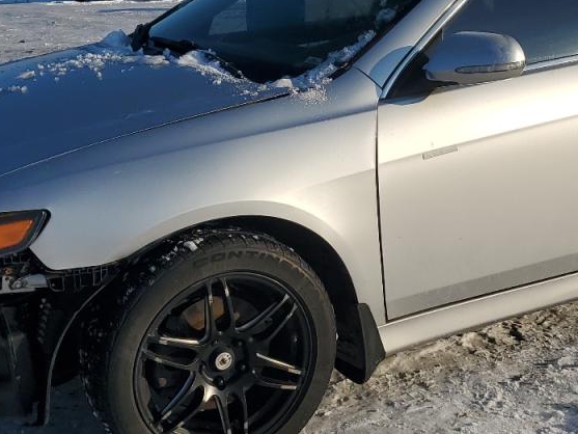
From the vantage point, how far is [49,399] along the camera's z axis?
275 centimetres

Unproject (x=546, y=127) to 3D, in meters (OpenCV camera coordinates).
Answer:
(0.88, -0.31, 3.17)

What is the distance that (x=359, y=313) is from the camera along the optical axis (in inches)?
118

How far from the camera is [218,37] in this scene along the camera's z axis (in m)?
3.75

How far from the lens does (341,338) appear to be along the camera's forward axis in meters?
3.12

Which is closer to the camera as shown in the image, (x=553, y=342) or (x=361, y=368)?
(x=361, y=368)

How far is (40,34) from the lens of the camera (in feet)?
60.1

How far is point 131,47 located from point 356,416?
177 centimetres

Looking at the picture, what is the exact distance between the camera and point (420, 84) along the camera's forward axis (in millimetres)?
3001

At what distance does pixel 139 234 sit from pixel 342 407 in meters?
1.07

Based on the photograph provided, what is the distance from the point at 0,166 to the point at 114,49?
4.29 ft

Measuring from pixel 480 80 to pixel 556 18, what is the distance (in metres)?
0.58

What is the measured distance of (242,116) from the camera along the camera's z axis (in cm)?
287

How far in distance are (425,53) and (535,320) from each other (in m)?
1.44

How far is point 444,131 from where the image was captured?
9.89 ft

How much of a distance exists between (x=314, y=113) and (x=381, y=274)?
553 millimetres

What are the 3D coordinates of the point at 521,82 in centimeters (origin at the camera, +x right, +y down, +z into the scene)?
(79, -46, 316)

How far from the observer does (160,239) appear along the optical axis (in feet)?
8.93

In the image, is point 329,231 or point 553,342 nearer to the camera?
point 329,231

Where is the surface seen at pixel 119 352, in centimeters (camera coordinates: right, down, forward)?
(-46, 37, 267)
